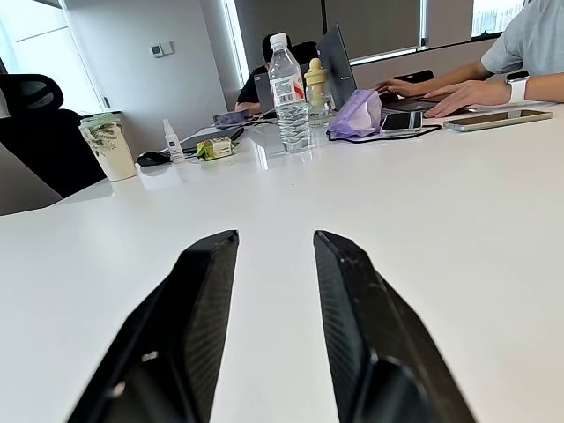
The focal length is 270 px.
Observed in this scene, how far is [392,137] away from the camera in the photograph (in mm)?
558

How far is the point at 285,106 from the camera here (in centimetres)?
56.3

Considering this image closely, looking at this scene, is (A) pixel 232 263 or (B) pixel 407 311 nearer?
(B) pixel 407 311

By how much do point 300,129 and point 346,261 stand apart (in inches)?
22.22

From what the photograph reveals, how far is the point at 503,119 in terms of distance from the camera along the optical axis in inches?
18.64

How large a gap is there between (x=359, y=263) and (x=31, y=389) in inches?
9.26

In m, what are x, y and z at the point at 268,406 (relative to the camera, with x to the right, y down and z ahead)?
(-0.008, 0.089, 0.133)

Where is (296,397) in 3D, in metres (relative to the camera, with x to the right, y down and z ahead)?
(0.006, 0.085, 0.133)

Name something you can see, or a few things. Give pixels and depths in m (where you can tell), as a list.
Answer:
- paper cup (108, 145): 0.638 m
- water bottle (289, 92)

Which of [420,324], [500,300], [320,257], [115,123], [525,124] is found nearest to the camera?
[420,324]

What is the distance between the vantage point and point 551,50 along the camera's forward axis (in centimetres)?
71.6

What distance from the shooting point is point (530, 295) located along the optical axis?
0.156m

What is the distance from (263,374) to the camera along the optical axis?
0.487 feet

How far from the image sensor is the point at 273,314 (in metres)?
0.187

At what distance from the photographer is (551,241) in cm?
19.1

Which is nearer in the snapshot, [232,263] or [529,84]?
[232,263]

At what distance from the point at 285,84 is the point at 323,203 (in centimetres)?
34.6
